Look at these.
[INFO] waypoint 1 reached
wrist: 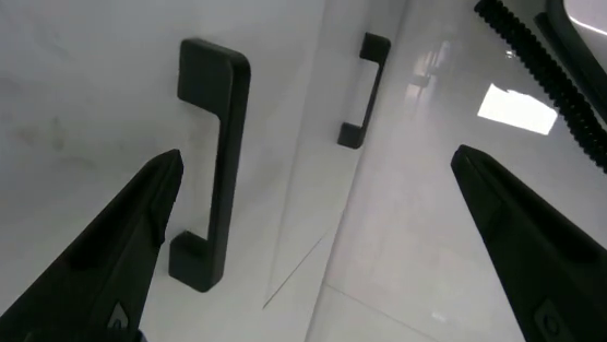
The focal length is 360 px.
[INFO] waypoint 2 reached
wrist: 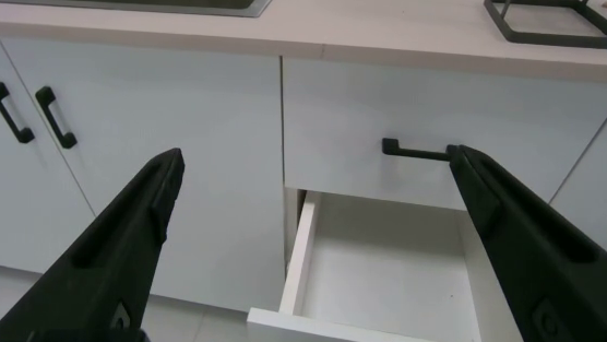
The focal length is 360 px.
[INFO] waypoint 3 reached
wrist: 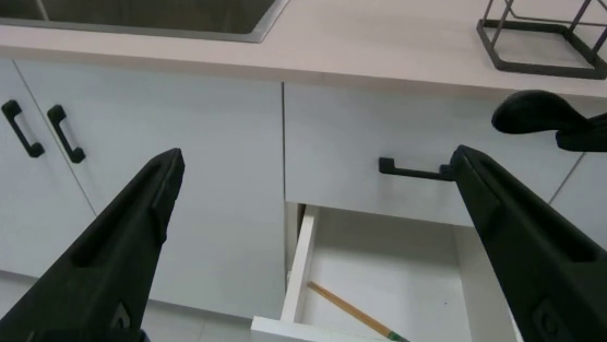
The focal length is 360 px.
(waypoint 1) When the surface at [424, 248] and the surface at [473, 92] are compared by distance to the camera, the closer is the surface at [473, 92].
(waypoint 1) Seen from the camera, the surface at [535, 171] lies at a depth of 41.1 centimetres.
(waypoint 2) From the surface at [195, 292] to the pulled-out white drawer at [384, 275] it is 42.8 centimetres.
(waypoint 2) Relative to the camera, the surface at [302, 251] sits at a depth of 51.6 centimetres.
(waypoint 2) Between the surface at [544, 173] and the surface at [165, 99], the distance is 51.4 centimetres.
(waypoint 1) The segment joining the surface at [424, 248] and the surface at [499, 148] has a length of 16.8 centimetres.
